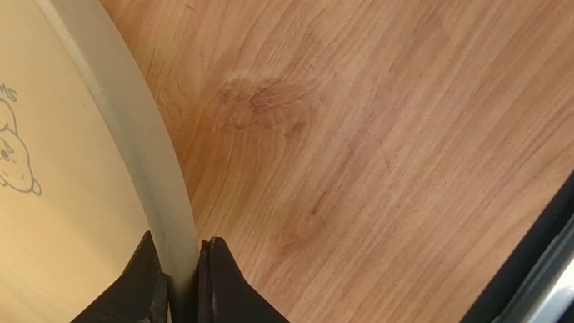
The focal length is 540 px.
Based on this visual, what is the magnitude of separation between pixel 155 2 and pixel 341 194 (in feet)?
0.36

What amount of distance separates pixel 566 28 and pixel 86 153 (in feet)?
0.60

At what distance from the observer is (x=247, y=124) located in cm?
22.1

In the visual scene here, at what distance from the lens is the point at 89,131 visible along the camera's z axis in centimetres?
13.9

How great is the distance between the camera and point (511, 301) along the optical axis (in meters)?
0.23

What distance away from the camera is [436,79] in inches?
8.72

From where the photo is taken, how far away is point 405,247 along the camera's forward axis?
224mm

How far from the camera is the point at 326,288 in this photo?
0.22 m

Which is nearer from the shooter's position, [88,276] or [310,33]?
[88,276]

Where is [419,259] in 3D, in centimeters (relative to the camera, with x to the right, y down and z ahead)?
(5.1, 3.9, 22.4)

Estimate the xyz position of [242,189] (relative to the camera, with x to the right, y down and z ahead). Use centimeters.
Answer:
(-1.9, 1.1, 22.2)

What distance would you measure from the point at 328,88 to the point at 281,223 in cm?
5.7

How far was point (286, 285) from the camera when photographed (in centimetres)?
22.4

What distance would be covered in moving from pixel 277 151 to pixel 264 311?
5.12 inches

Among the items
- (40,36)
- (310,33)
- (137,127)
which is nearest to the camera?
(137,127)

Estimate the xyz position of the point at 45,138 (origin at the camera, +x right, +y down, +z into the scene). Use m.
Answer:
(-0.072, -0.007, 0.152)

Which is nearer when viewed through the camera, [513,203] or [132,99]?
[132,99]

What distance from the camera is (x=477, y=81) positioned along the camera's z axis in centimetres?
22.2

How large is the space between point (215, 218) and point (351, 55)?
85 millimetres

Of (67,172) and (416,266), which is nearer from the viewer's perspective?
(67,172)

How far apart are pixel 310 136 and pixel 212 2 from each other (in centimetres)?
6.7

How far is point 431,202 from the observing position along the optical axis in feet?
0.73

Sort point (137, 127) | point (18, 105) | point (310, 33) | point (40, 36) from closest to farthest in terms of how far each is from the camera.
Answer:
point (137, 127)
point (40, 36)
point (18, 105)
point (310, 33)
